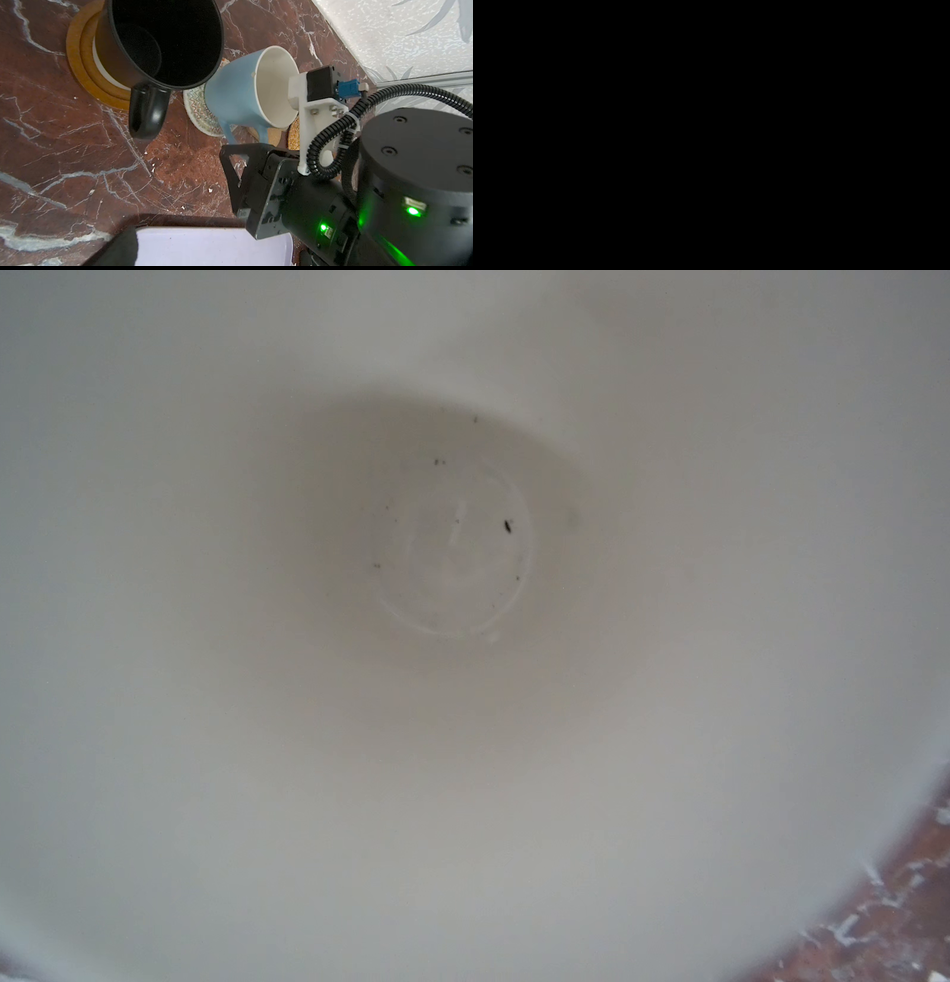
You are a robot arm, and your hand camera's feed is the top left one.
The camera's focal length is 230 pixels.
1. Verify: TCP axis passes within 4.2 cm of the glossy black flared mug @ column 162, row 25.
No
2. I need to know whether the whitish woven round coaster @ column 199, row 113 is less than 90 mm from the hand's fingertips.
No
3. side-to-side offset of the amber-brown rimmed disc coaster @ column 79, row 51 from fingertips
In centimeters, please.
15.0 cm to the left
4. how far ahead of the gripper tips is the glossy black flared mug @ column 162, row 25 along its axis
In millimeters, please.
~183 mm
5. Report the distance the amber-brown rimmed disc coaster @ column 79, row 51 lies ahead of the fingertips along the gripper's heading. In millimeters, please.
~151 mm
